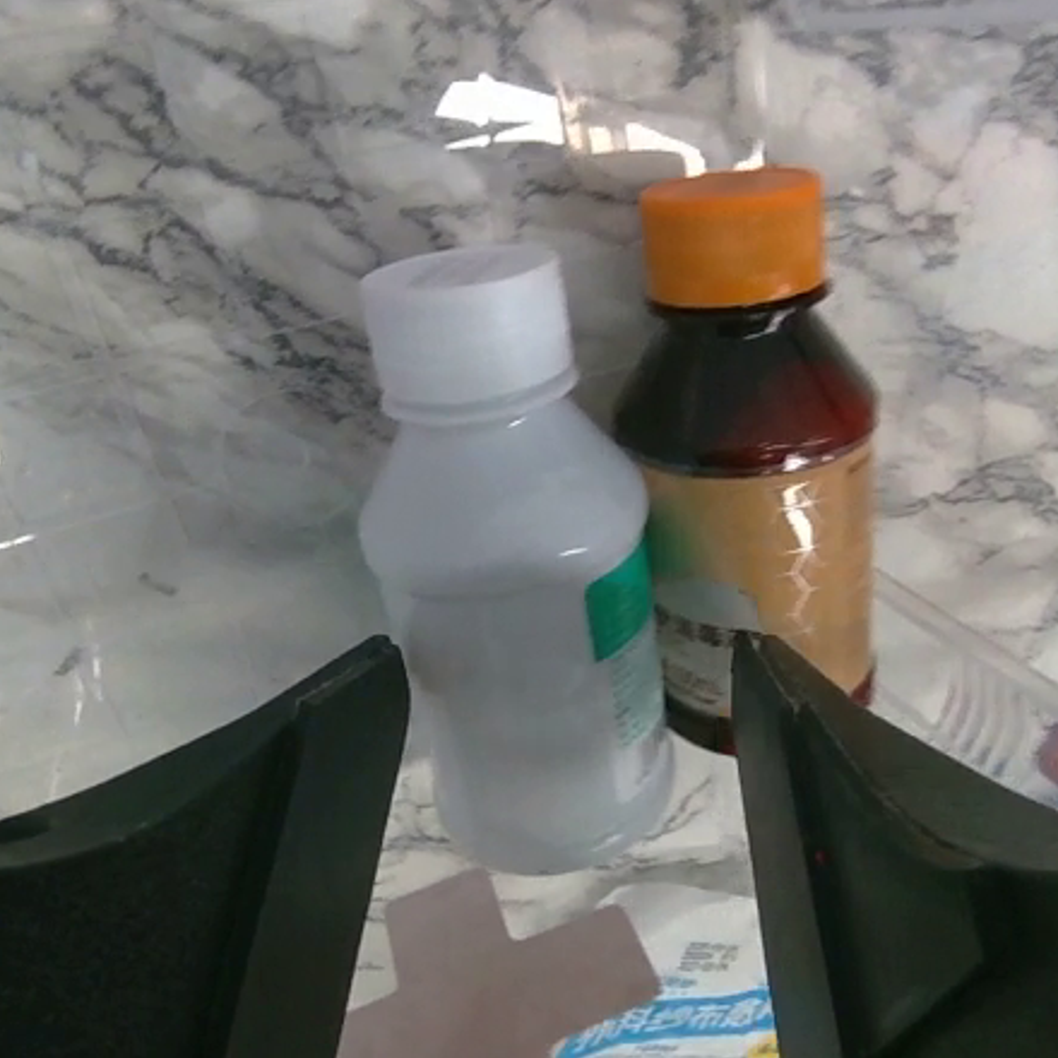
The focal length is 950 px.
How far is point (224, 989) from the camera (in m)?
0.078
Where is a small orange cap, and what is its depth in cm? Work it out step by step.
Pixel: (734, 236)
Edge pixels: (646, 246), (821, 231)
Span in the image = √((821 - 646)² + (246 - 231)²) = 176 px
Real span ≈ 2.6 cm
Depth = focal length × real span / span in the image = 950 × 2.6 / 176 = 14.0 cm
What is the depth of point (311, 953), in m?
0.101
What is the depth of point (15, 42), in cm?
12.3
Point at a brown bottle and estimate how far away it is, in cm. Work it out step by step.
Pixel: (744, 417)
Edge pixels: (645, 476), (871, 433)
Span in the image = √((871 - 645)² + (476 - 433)²) = 230 px
Real span ≈ 3.7 cm
Depth = focal length × real span / span in the image = 950 × 3.7 / 230 = 15.3 cm
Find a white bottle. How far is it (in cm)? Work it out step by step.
Pixel: (503, 513)
Edge pixels: (377, 574), (640, 547)
Span in the image = √((640 - 377)² + (574 - 547)²) = 264 px
Real span ≈ 4.0 cm
Depth = focal length × real span / span in the image = 950 × 4.0 / 264 = 14.4 cm
